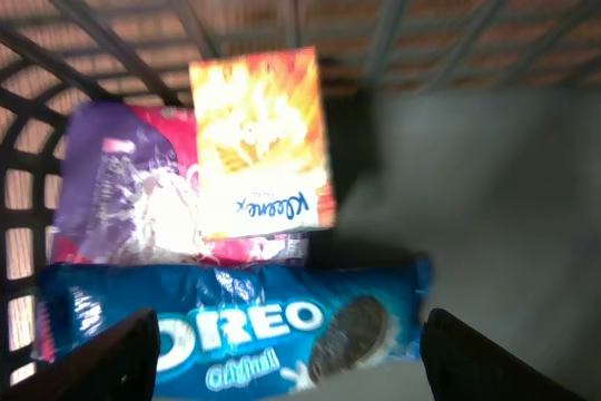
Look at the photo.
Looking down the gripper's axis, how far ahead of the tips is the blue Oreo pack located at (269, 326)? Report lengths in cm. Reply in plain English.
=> The approach-axis offset between the TCP and the blue Oreo pack located at (269, 326) is 5 cm.
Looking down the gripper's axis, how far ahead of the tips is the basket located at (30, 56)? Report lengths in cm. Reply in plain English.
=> The approach-axis offset between the TCP and the basket located at (30, 56) is 8 cm.
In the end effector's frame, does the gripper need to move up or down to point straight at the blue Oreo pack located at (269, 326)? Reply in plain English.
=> In gripper coordinates, the vertical direction toward the blue Oreo pack located at (269, 326) is down.
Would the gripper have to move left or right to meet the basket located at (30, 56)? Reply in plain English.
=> To center on the basket located at (30, 56), the arm must translate left.
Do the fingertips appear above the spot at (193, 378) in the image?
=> Yes.
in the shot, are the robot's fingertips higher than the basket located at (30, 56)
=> No.
